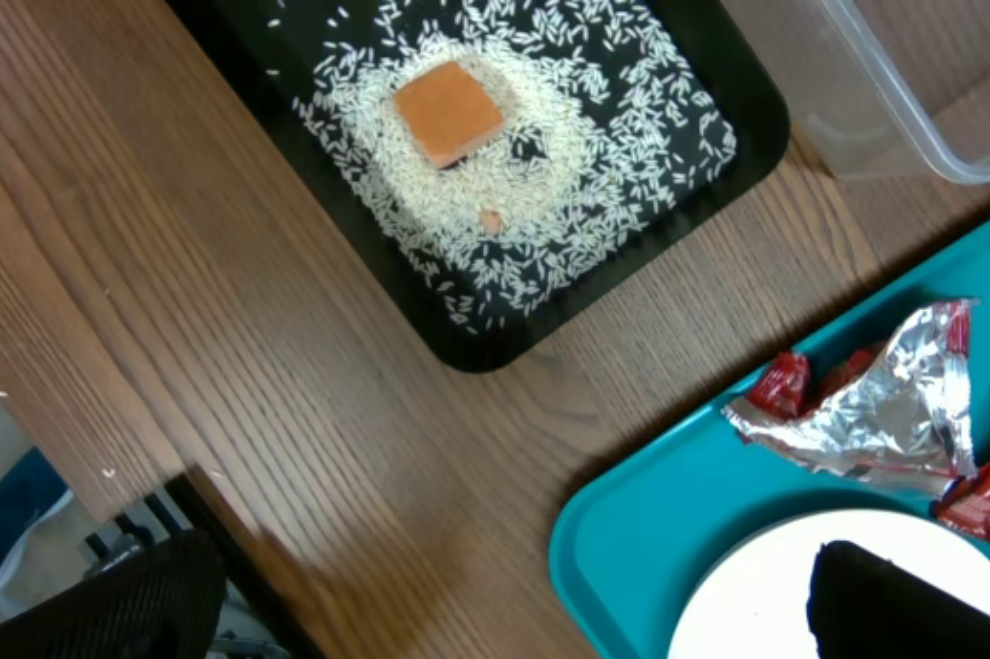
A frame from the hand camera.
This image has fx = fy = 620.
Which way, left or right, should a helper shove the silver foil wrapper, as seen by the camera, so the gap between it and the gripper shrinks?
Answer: left
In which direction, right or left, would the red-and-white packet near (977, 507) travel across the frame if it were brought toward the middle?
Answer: left
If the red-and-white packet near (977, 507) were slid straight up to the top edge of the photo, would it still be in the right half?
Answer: yes
